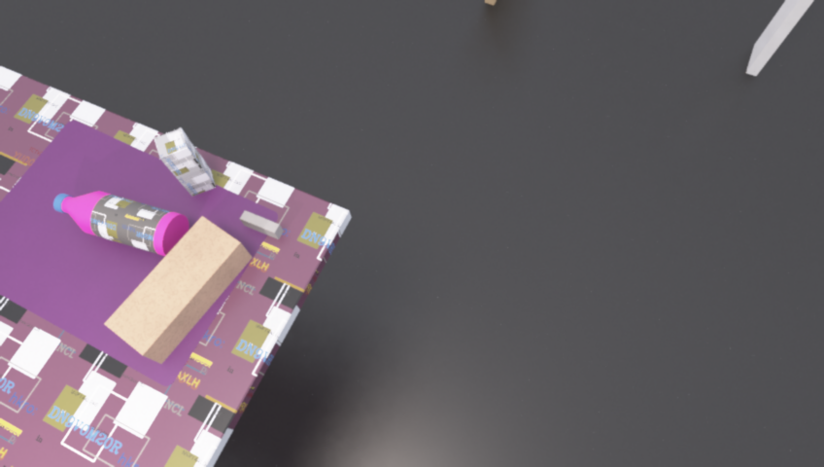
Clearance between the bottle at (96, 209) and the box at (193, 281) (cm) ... 1.7
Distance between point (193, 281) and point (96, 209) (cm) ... 20.3
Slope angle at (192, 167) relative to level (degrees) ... 90
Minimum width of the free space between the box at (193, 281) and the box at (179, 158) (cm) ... 8.0
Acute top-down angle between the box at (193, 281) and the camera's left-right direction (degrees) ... 55
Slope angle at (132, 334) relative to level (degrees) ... 0
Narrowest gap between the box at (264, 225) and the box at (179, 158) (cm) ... 8.5
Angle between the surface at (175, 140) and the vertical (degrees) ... 90
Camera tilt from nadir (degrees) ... 24
